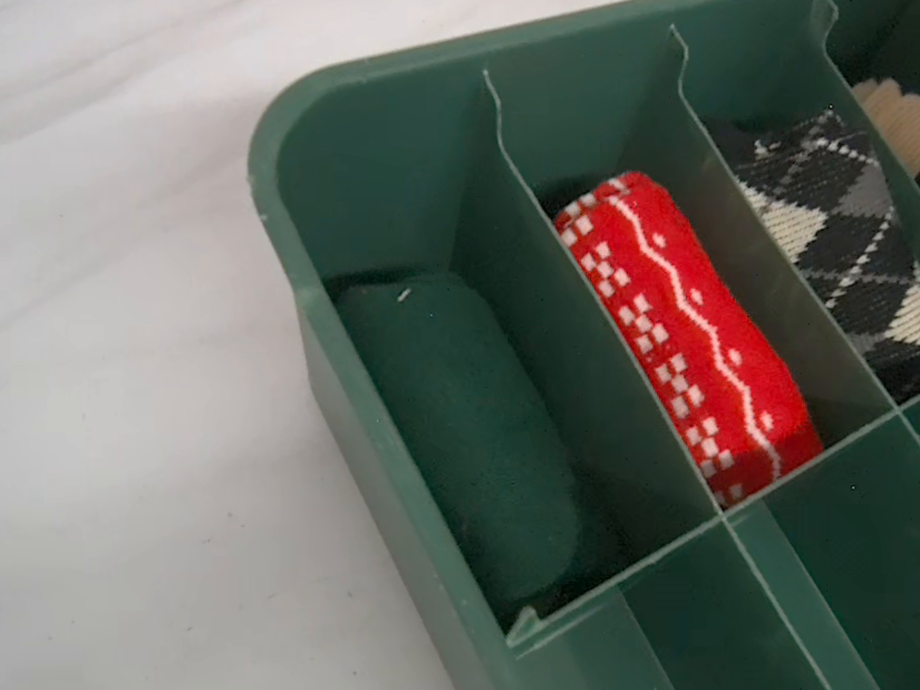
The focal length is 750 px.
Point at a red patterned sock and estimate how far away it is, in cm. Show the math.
Position in the image: (714, 368)
Edges: (601, 184), (779, 479)
Apparent span = sqrt((779 - 601)^2 + (479 - 184)^2) = 345 px
Physical span ≈ 8.9 cm
Distance from the camera = focal length * physical span / apparent span = 750 * 8.9 / 345 = 19.3 cm
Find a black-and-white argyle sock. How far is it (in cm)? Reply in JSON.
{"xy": [810, 173], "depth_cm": 21.5}
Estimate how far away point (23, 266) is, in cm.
21.8
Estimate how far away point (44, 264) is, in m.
0.220
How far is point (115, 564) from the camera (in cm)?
19.4
